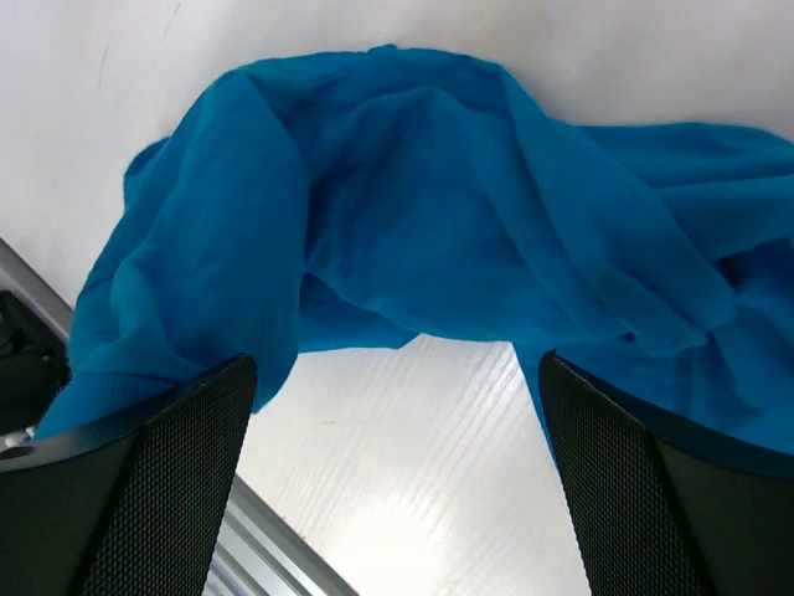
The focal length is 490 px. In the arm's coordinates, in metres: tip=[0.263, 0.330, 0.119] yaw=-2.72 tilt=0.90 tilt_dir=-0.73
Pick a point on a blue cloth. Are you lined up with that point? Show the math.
Blue cloth: pixel (385, 195)
Spot straight below the gripper: (472, 326)
Offset right in the picture ~ -0.044 m
Offset up in the picture ~ 0.059 m
Picture right, in the arm's axes = (cos(yaw), sin(yaw)) = (cos(-2.72), sin(-2.72)) = (-0.912, -0.409)
Picture up, in the arm's axes = (-sin(yaw), cos(yaw)) = (0.409, -0.912)
Move = offset right * picture right + offset up * picture up = -0.044 * (-0.912, -0.409) + 0.059 * (0.409, -0.912) = (0.064, -0.036) m
New position = tip + move = (0.263, 0.330) + (0.064, -0.036) = (0.327, 0.294) m
Distance to move = sqrt(0.064**2 + (-0.036)**2) = 0.073 m
Lined up (within 0.02 m)? 0.073 >= 0.02, so no
